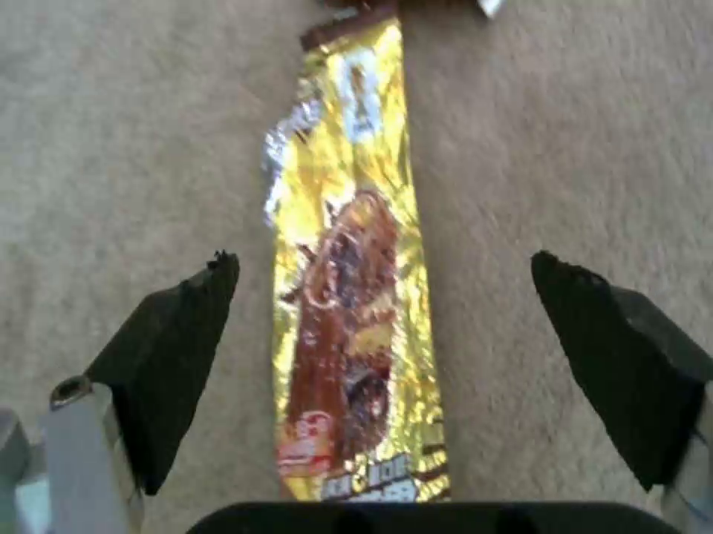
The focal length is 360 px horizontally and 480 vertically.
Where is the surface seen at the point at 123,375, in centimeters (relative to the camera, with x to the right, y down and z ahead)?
(-4.7, 1.6, 7.2)

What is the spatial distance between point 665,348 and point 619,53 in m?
0.163

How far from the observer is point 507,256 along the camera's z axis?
0.168 m

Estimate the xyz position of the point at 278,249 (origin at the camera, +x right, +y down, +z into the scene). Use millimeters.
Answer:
(-35, -7, 158)

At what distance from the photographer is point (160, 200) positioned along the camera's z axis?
16.9cm

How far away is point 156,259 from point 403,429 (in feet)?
0.403

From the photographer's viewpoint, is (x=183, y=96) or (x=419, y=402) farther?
(x=183, y=96)

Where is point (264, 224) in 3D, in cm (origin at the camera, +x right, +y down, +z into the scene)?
(-4.3, -1.6, 16.6)

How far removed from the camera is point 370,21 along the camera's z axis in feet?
0.537

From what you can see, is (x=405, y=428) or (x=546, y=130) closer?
(x=405, y=428)

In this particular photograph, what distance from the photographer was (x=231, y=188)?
0.170 m

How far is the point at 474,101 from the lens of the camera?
0.589 ft

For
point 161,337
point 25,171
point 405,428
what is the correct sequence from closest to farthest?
point 161,337
point 405,428
point 25,171

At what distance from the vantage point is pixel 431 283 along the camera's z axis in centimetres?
16.5

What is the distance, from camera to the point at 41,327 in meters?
0.159

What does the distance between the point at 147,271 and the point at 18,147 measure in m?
0.080

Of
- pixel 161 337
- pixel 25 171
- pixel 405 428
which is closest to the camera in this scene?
pixel 161 337

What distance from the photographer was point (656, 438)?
7.5 centimetres

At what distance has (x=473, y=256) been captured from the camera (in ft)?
0.550

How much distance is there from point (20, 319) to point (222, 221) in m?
0.093

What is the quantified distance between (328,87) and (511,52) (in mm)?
96

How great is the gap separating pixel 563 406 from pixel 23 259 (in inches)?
9.71
